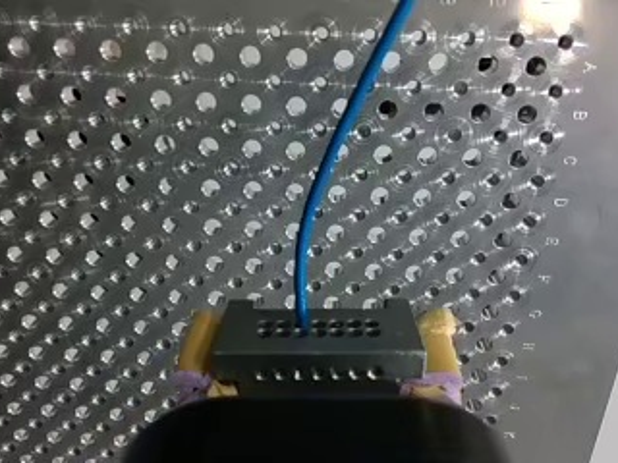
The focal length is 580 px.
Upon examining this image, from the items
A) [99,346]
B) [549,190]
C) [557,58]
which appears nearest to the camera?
[557,58]

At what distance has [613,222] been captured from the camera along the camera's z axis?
0.887 ft

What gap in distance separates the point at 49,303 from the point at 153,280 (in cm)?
6.1

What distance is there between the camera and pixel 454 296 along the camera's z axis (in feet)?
0.95

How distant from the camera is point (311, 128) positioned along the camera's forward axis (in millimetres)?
261

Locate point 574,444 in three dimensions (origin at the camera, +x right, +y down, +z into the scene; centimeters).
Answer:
(14.8, 11.9, 32.2)

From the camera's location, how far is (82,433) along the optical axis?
0.34 metres

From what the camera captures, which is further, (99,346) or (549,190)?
(99,346)

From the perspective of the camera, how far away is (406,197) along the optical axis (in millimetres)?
271

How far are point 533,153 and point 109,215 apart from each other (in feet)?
0.66

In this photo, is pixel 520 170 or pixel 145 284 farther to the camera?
pixel 145 284

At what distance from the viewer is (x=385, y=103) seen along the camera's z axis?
0.851ft

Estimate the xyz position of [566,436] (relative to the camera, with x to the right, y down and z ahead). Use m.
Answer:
(0.143, 0.114, 0.320)

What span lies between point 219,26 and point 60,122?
0.09 meters

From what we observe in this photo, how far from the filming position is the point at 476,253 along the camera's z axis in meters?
0.28

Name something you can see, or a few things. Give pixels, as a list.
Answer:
- cable [319, 182]
- black connector [311, 340]

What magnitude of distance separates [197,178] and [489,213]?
0.451 feet

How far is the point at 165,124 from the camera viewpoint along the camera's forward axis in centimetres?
26.4
